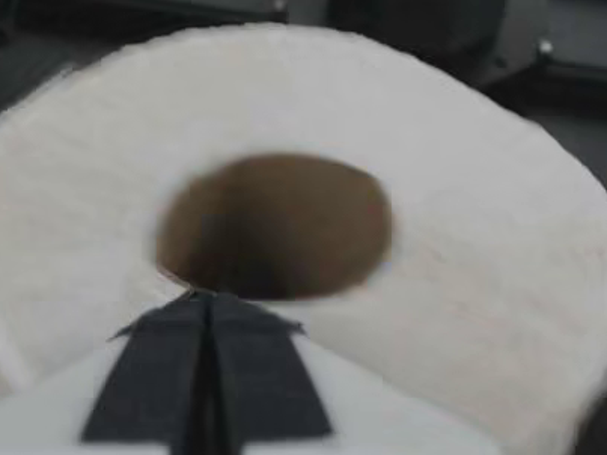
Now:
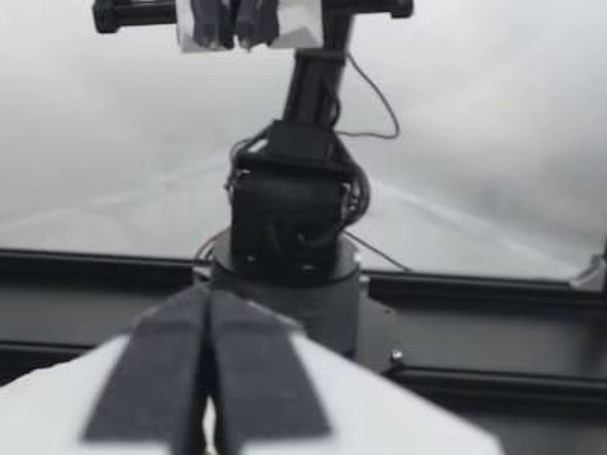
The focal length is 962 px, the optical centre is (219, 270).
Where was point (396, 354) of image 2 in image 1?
[544, 46]
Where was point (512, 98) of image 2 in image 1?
out of view
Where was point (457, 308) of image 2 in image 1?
out of view
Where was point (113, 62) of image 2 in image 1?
out of view
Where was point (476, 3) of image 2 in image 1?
out of view
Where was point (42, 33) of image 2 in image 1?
out of view
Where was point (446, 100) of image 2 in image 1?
out of view
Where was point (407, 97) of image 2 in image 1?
out of view
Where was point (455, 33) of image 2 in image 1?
out of view
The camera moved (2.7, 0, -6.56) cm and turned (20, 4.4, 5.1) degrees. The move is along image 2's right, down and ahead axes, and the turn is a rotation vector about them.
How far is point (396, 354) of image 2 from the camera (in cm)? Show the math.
Same point in image 1: (544, 46)
Lens distortion: small
Without the rotation = (544, 46) rotated by (-20, -4.4, -5.1) degrees = (451, 364)
Parallax in x = 451 − 396 = 55 px
Pixels from centre = 451 − 219 = 232 px
Depth = (focal length × move right − pixels from centre × move ahead) / parallax = (962 × 2.7 − 232 × (-6.56)) / 55 = (2597.4 − (-1521.92)) / 55 = 4119.32 / 55 = 74.9 cm
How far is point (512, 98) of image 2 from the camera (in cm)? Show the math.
Same point in image 1: out of view, so can't triangulate
Depth by eye ≈ 87.0 cm
